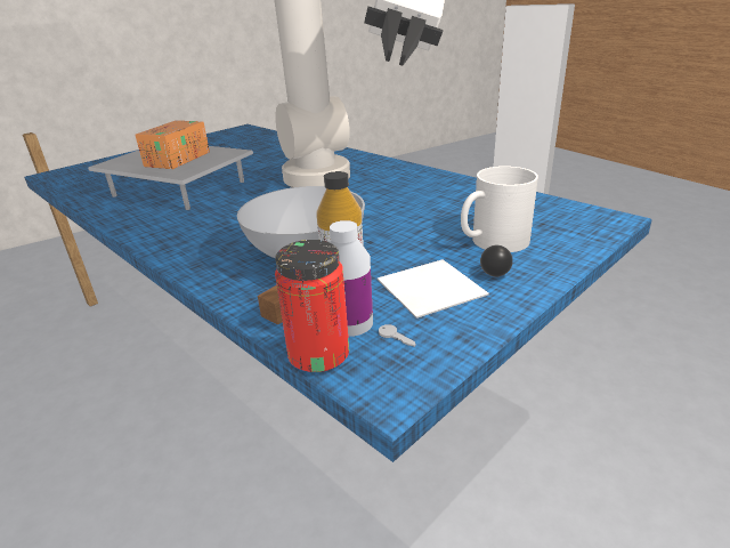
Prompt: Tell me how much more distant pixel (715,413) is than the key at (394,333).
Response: My estimate is 1.05 metres.

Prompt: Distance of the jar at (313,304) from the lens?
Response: I'd say 0.48 metres.

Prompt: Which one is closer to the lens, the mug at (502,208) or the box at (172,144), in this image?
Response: The mug, by the look of it.

